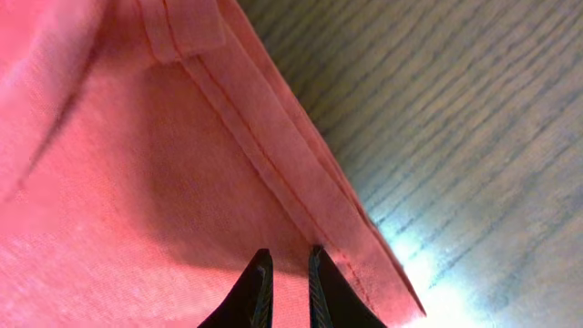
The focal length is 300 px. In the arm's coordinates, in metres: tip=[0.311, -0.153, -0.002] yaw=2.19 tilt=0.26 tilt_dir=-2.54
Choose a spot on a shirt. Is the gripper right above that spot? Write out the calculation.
Shirt: at (137, 164)
Going straight down, the gripper lands at: (288, 256)
Offset right in the picture ~ -0.051 m
Offset up in the picture ~ 0.032 m
Picture right, in the arm's axes = (cos(yaw), sin(yaw)) = (cos(2.19), sin(2.19)) = (-0.580, 0.814)
Picture up, in the arm's axes = (-sin(yaw), cos(yaw)) = (-0.814, -0.580)
Move = offset right * picture right + offset up * picture up = -0.051 * (-0.580, 0.814) + 0.032 * (-0.814, -0.580) = (0.004, -0.060) m
New position = tip + move = (0.311, -0.153) + (0.004, -0.060) = (0.315, -0.213) m
Length of the move = sqrt(0.004**2 + (-0.060)**2) = 0.060 m
Lined up (within 0.02 m)? 0.060 >= 0.02, so no
